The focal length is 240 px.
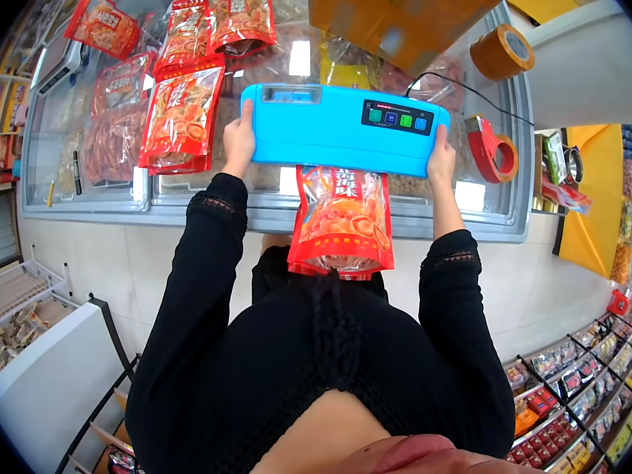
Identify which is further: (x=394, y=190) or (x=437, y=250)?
(x=394, y=190)

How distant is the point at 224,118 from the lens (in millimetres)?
556

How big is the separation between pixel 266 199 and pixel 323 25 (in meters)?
0.412

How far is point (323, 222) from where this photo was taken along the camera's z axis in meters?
0.356

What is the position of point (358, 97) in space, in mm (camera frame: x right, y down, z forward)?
(69, -229, 349)

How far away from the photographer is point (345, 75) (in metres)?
0.590

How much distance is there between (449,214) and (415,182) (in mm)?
277

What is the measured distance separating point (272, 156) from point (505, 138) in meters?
0.522

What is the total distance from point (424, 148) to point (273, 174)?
0.372 metres

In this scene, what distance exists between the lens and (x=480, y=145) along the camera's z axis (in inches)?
16.53

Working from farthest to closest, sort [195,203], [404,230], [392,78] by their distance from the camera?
[392,78] → [404,230] → [195,203]

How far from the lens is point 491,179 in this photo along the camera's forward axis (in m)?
0.455

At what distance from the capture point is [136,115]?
0.528 m

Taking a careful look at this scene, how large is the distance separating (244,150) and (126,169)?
0.511 meters

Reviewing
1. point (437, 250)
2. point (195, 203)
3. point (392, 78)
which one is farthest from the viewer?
point (392, 78)

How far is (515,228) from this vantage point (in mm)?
498

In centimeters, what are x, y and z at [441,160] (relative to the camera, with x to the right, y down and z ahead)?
(22.2, -13.6, 37.6)

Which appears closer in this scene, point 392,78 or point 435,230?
point 435,230

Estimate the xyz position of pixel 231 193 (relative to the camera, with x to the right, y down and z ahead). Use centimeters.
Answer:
(-13.0, -6.6, 35.3)

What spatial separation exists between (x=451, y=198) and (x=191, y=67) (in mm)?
594

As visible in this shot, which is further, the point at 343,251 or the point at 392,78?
the point at 392,78

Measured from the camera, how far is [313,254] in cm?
34.0

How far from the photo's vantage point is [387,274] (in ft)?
6.845
